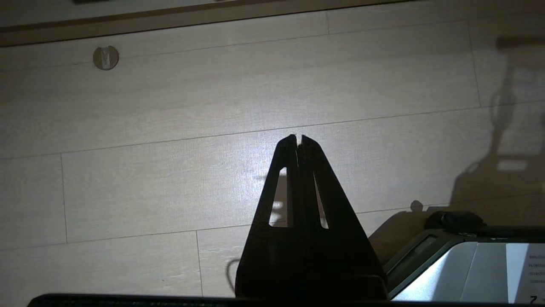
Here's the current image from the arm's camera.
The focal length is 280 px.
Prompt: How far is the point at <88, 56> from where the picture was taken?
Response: 61.4 cm.

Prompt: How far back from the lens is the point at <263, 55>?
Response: 60.6 cm.

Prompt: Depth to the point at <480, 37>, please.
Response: 59.8 cm.

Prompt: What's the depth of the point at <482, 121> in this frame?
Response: 59.2 cm.

